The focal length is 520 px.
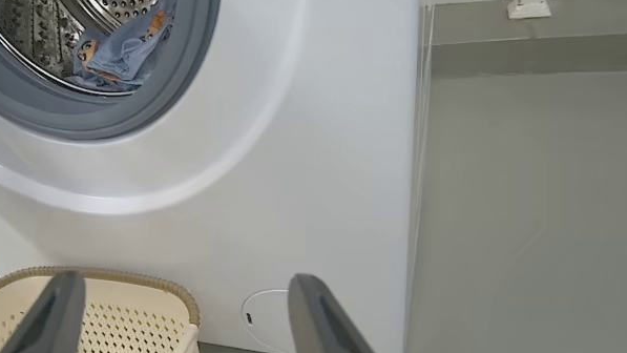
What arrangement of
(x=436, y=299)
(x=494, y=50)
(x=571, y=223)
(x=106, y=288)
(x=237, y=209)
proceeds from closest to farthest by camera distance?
1. (x=237, y=209)
2. (x=106, y=288)
3. (x=436, y=299)
4. (x=571, y=223)
5. (x=494, y=50)

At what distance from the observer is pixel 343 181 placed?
42.0 centimetres

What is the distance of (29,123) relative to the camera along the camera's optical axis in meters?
0.460

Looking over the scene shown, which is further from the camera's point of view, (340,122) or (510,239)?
(510,239)

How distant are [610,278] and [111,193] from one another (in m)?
0.563

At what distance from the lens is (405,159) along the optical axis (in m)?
0.399

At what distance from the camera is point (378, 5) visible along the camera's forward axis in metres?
0.341

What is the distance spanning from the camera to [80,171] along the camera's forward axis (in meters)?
0.485

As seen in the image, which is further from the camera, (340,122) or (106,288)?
(106,288)

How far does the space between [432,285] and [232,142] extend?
353mm

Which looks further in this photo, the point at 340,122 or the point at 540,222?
the point at 540,222

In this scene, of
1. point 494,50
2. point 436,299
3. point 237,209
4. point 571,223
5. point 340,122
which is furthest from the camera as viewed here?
point 494,50

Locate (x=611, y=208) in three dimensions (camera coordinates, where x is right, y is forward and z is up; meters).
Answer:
(0.376, 0.782, -0.044)

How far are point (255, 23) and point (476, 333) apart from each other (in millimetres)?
420

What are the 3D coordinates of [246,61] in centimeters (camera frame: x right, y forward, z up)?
(-5.0, 39.2, 8.6)

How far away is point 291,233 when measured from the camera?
460 millimetres

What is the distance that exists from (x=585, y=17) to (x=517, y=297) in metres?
0.707

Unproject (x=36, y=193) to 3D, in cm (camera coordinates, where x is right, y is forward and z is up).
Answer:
(-28.8, 49.6, -1.7)

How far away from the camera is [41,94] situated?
477 millimetres

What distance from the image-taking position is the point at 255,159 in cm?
42.2

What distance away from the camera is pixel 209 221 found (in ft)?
1.537

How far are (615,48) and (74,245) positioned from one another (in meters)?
1.005

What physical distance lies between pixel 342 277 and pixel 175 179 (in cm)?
17.4
